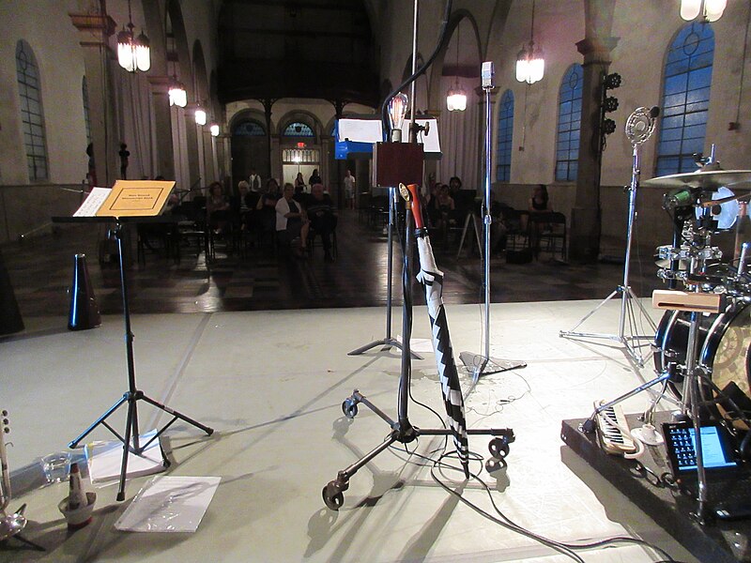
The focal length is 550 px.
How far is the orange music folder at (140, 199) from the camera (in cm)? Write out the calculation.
Opposite edges: (96, 216), (175, 182)
Real span ≈ 35.9 cm
Span in the image = sqrt((175 - 96)^2 + (216 - 182)^2) = 86 px
Depth = focal length * real span / span in the image = 550 * 35.9 / 86 = 229.6 cm
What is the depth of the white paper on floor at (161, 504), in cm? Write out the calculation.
Opposite edges: (115, 528), (221, 477)
Real span ≈ 43.1 cm
Span in the image = sqrt((221 - 115)^2 + (528 - 477)^2) = 118 px
Depth = focal length * real span / span in the image = 550 * 43.1 / 118 = 200.9 cm
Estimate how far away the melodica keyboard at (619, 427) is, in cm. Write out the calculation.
Opposite edges: (606, 408), (622, 454)
Real span ≈ 19.9 cm
Span in the image = sqrt((622 - 606)^2 + (454 - 408)^2) = 49 px
Depth = focal length * real span / span in the image = 550 * 19.9 / 49 = 223.4 cm
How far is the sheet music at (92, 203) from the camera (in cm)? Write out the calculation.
Opposite edges: (72, 216), (111, 189)
Real span ≈ 20.3 cm
Span in the image = sqrt((111 - 72)^2 + (216 - 189)^2) = 47 px
Depth = focal length * real span / span in the image = 550 * 20.3 / 47 = 237.6 cm
